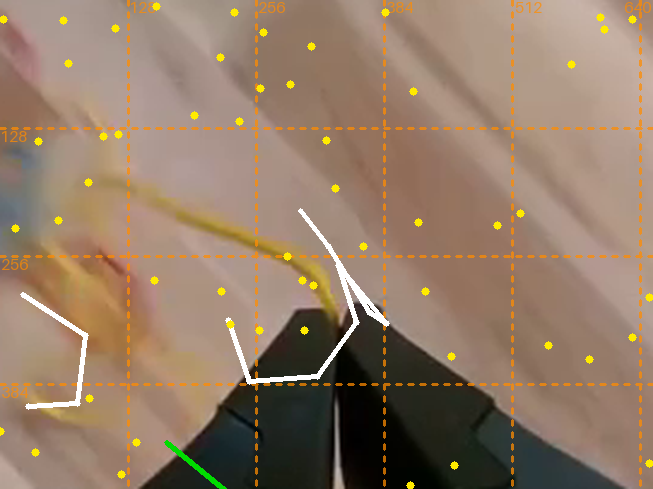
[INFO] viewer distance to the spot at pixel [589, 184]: 230 mm
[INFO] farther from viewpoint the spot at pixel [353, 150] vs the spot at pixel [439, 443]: the spot at pixel [353, 150]
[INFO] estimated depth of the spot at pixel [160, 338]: 236 mm
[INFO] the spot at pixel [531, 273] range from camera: 232 mm
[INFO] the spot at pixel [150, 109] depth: 231 mm
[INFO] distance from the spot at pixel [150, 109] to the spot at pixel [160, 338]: 69 mm
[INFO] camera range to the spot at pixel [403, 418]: 74 mm
